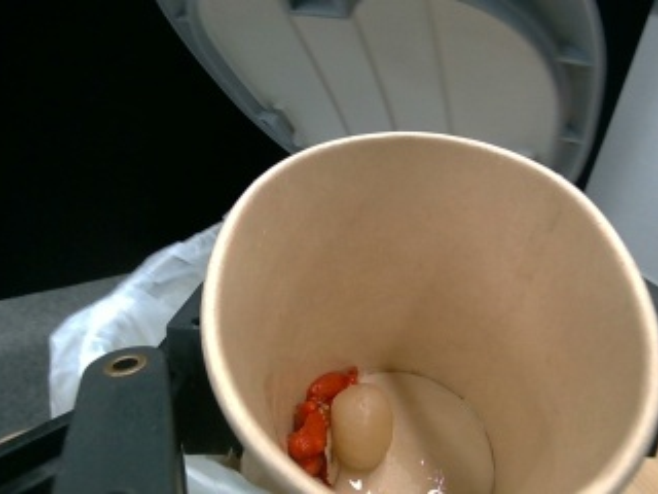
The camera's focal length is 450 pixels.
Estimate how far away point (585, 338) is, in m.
0.09
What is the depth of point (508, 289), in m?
0.11
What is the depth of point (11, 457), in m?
0.06
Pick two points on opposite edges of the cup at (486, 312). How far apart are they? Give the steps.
Actual size: about 7.1 cm
Edges: (202, 310), (654, 314)
Apparent size = sqrt((654 - 202)^2 + (314 - 310)^2) = 452 px
